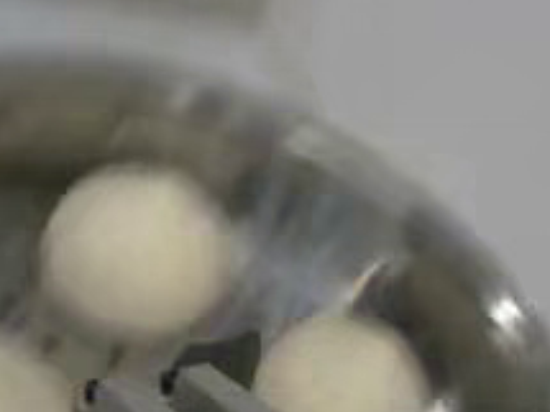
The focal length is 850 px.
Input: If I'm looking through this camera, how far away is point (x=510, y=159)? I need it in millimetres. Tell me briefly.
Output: Point (x=510, y=159) appears at a camera distance of 622 millimetres.
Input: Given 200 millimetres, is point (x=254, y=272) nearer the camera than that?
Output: nope
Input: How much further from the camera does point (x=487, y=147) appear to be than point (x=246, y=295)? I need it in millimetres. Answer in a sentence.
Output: The difference in camera distance, point (x=487, y=147) minus point (x=246, y=295), is 238 millimetres.
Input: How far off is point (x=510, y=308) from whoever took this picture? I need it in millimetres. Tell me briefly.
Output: The photo places point (x=510, y=308) at a depth of 340 millimetres.
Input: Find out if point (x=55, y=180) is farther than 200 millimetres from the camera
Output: yep
